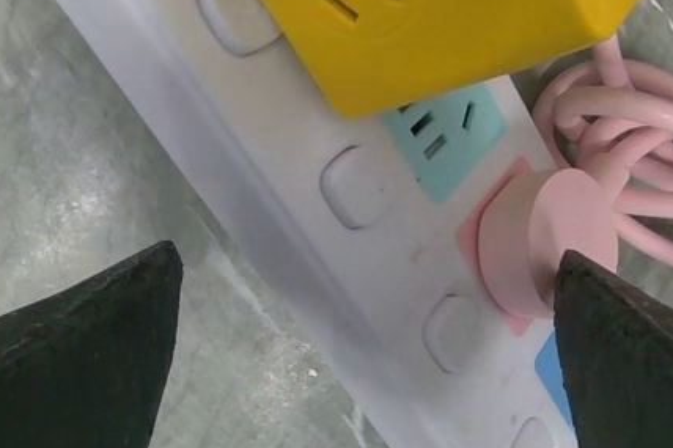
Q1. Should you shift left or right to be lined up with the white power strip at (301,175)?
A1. Left

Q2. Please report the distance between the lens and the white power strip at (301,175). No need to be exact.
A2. 0.13 metres

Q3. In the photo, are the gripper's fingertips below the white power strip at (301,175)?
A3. Yes

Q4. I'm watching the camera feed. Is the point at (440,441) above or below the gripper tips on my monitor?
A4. Below

